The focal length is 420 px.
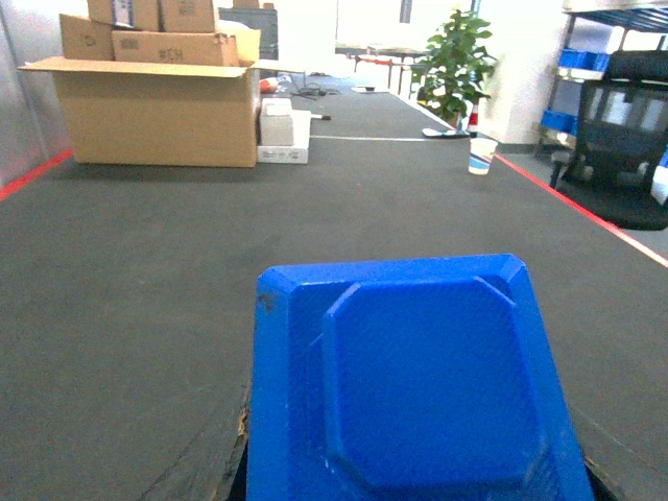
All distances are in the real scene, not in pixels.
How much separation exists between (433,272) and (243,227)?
2.563ft

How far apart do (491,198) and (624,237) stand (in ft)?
0.96

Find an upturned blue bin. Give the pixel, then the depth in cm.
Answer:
(413, 381), 6.5 cm

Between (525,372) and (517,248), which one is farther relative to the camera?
(517,248)

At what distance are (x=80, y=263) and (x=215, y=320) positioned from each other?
286 mm

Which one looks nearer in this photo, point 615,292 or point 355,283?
point 355,283

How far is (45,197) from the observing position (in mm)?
891

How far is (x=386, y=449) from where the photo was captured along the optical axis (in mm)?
62

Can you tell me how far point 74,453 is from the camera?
383 millimetres

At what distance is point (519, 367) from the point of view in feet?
0.22

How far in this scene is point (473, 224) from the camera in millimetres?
891

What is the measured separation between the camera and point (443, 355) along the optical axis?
0.07 m

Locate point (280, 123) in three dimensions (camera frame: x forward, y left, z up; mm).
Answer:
(1131, 169, 369)

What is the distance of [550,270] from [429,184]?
43.9 cm

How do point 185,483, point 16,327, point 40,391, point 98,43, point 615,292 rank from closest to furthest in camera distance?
point 185,483
point 40,391
point 16,327
point 615,292
point 98,43

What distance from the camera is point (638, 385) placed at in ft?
1.62

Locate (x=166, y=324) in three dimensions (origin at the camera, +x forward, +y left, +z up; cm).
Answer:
(55.1, 23.1, -8.3)

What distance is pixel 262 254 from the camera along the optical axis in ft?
2.40
